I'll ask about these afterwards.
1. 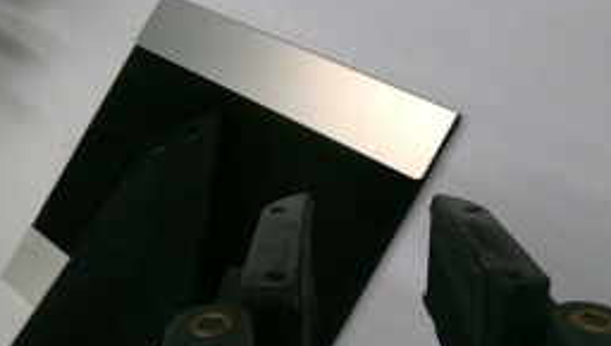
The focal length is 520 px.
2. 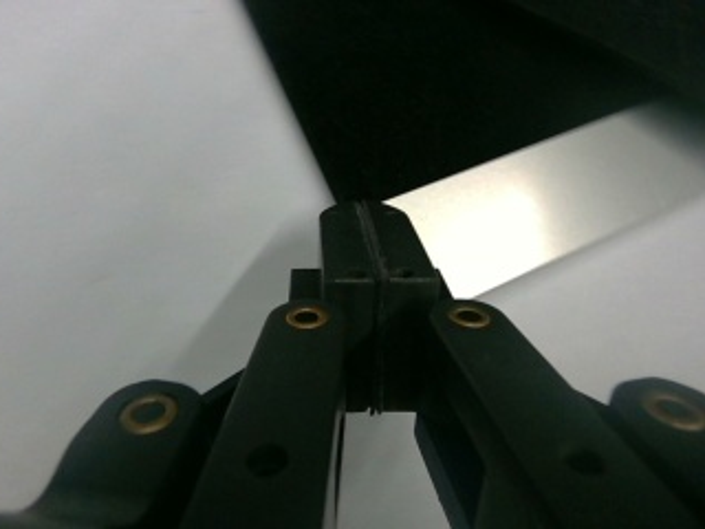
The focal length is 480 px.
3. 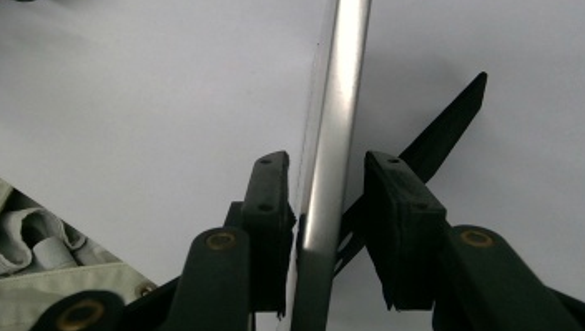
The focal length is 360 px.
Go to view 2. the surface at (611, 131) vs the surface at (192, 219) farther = The surface at (611, 131)
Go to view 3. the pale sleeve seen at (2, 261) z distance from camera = 30.0 cm
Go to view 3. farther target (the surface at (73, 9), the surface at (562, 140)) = The surface at (73, 9)
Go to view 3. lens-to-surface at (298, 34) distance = 22.5 cm
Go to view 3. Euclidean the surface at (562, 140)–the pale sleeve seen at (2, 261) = 41.0 cm
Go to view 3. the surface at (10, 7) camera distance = 27.8 cm
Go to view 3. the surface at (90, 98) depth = 25.9 cm
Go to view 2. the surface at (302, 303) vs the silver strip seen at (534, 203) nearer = The surface at (302, 303)
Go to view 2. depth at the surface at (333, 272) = 8.2 cm
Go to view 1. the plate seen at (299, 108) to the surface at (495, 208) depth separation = 3.7 cm
